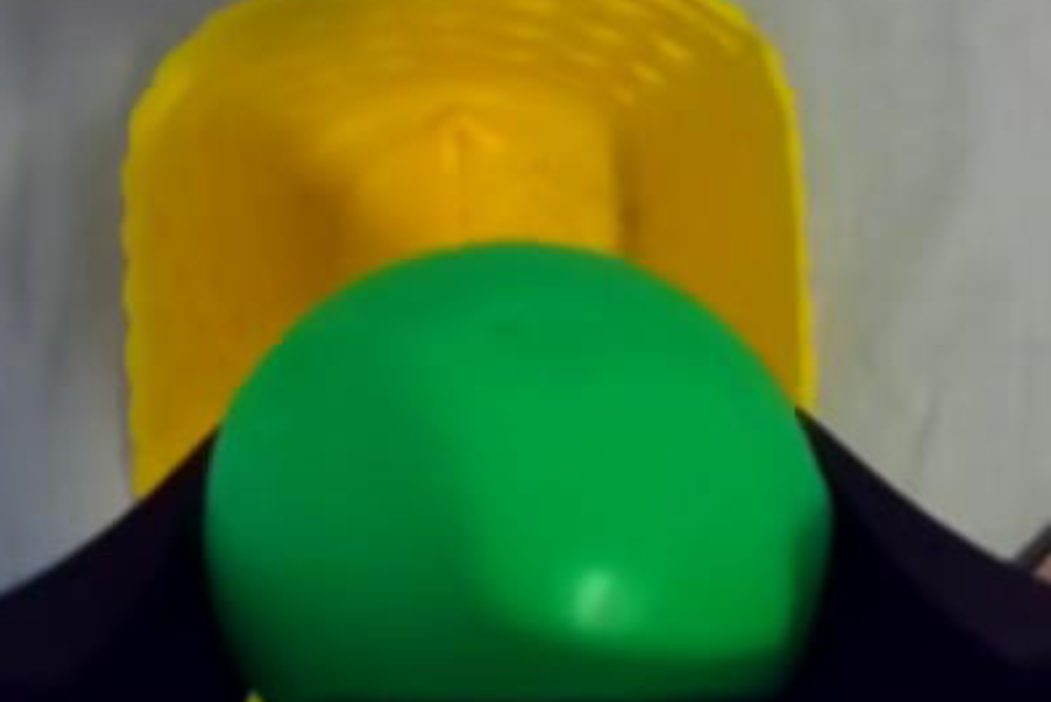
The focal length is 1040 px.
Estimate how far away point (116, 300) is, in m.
0.387
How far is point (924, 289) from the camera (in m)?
0.395
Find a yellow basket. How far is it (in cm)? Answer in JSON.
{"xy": [174, 281], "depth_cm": 28.8}
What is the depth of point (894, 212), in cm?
39.8
